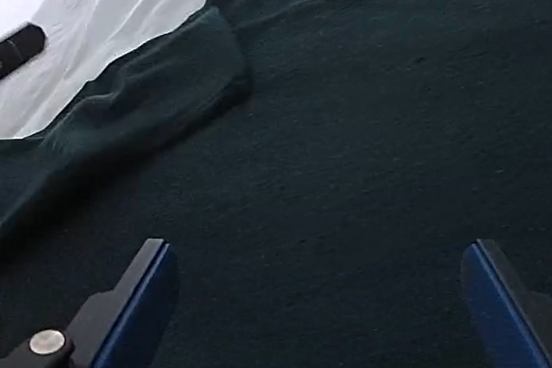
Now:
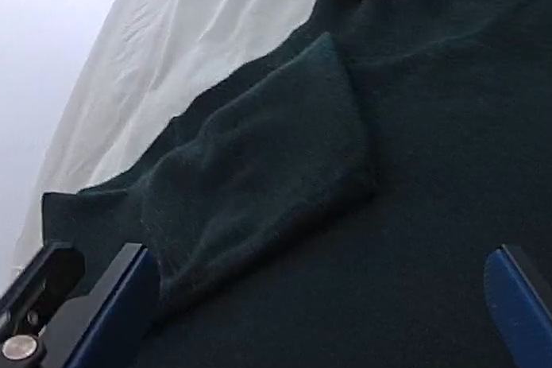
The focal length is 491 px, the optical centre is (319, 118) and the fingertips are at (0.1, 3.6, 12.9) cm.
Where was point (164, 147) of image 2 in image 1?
[79, 99]
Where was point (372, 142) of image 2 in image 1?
[247, 63]
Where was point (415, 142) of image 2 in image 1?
[274, 57]
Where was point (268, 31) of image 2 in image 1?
[169, 23]
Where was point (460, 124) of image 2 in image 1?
[304, 42]
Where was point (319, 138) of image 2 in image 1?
[207, 69]
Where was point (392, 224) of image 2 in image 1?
[257, 104]
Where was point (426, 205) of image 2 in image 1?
[280, 89]
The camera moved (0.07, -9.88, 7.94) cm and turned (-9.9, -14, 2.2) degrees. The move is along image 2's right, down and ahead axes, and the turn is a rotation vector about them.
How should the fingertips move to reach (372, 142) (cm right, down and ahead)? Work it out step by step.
Match in image 1: (247, 63)
Lens distortion: small
Without the rotation = (247, 63) rotated by (9.9, 14, -2.2) degrees = (364, -25)
Shift in y = -25 - 142 = -167 px
Pixels from centre = -25 - 118 = -143 px
Depth = (focal length · move down - pixels from centre · move ahead) / shift = (491 · (-9.88) - (-143) · 7.94) / (-167) = (-4851.08 - (-1135.42)) / (-167) = -3715.66 / (-167) = 22.2 cm
Right of the camera = (x - centre x) · depth / focal length = (372 - 319) · 22.2 / 491 = 2.4 cm
Down from the camera = (y - centre y) · depth / focal length = (142 - 118) · 22.2 / 491 = 1.1 cm
From the fingertips = (right, down, depth) - fingertips = (2.4, 1.1, 22.2) - (0.1, 3.6, 12.9) = (2.3, -2.5, 9.3) cm
Is that point where the fingertips would close? no
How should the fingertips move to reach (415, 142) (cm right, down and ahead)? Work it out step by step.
Match in image 1: (274, 57)
Lens distortion: small
Without the rotation = (274, 57) rotated by (9.9, 14, -2.2) degrees = (391, -34)
Shift in y = -34 - 142 = -176 px
Pixels from centre = -34 - 118 = -152 px
Depth = (focal length · move down - pixels from centre · move ahead) / shift = (491 · (-9.88) - (-152) · 7.94) / (-176) = (-4851.08 - (-1206.88)) / (-176) = -3644.2 / (-176) = 20.7 cm
Right of the camera = (x - centre x) · depth / focal length = (415 - 319) · 20.7 / 491 = 4.0 cm
Down from the camera = (y - centre y) · depth / focal length = (142 - 118) · 20.7 / 491 = 1.0 cm
From the fingertips = (right, down, depth) - fingertips = (4.0, 1.0, 20.7) - (0.1, 3.6, 12.9) = (3.9, -2.6, 7.8) cm
Is that point where the fingertips would close? no
